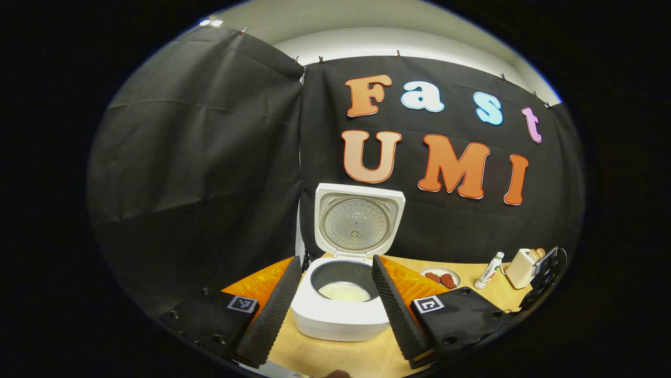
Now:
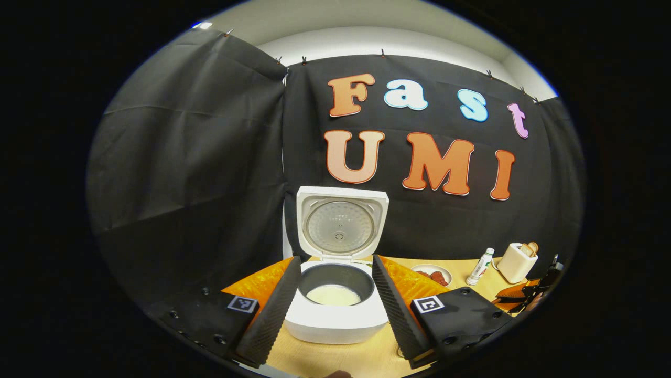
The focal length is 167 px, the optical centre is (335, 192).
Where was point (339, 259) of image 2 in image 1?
[353, 256]
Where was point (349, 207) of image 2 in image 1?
[366, 205]
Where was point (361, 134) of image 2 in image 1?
[379, 135]
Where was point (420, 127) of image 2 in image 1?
[437, 129]
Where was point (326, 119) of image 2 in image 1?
[344, 119]
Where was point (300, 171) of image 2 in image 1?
[317, 169]
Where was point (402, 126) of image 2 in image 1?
[419, 128]
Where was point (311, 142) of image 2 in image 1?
[328, 141]
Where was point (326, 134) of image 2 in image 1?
[343, 134]
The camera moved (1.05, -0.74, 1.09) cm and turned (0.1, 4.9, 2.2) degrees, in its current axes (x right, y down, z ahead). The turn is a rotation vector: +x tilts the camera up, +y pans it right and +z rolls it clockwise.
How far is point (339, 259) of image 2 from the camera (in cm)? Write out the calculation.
Same point in image 1: (353, 256)
Lens distortion: too large to triangulate
Depth by eye ≈ 49.3 cm
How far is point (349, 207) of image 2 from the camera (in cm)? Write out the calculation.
Same point in image 1: (366, 205)
Lens distortion: small
Without the rotation = (366, 205) rotated by (-0.1, -4.9, -2.2) degrees = (352, 204)
Shift in x = 352 - 349 = 3 px, too small to triangulate
Depth by eye ≈ 42.8 cm
